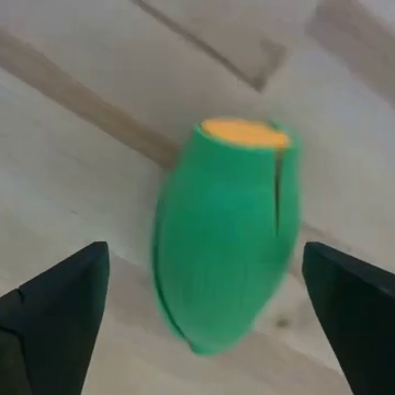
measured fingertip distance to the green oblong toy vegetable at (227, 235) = 0.007 meters.
